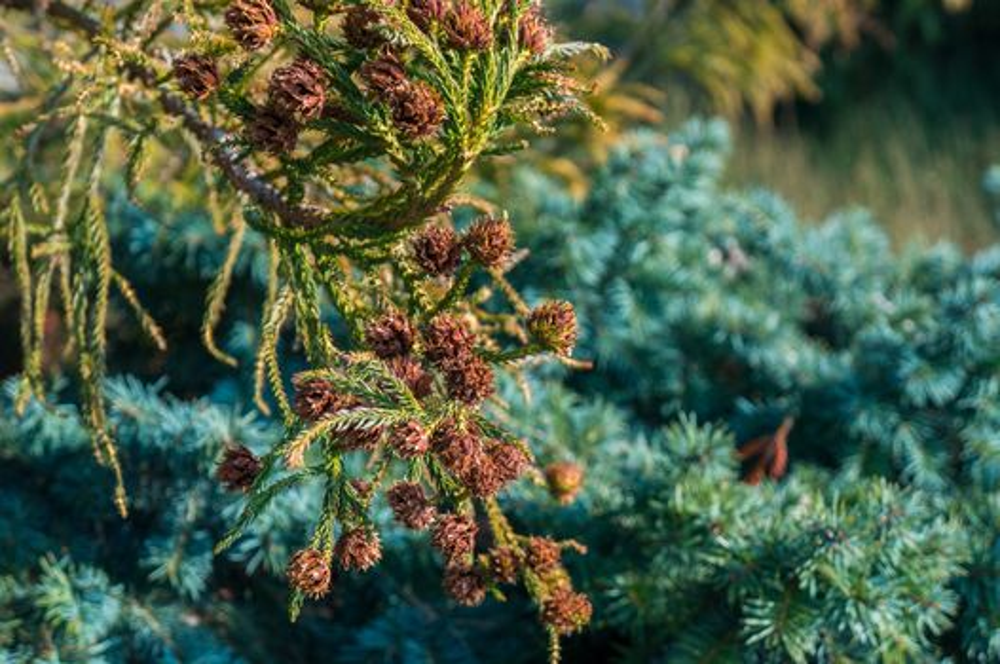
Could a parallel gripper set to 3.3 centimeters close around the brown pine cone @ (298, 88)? yes
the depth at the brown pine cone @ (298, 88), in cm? 58.3 centimeters
